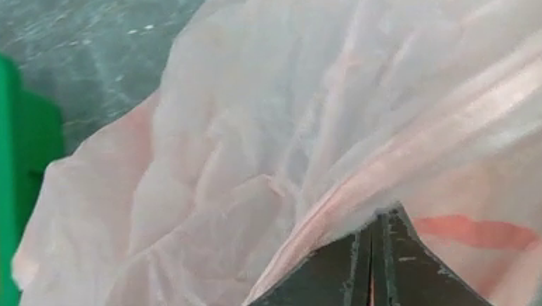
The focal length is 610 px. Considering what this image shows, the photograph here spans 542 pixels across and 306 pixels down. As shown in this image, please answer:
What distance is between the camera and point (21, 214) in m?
0.31

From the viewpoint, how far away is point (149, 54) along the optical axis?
0.37 meters

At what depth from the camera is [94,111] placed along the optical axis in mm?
376

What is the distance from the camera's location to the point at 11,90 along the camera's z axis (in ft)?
1.06

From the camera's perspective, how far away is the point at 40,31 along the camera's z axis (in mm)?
397

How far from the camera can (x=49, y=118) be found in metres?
0.37

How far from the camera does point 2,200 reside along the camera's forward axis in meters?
0.31

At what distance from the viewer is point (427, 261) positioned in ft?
0.31
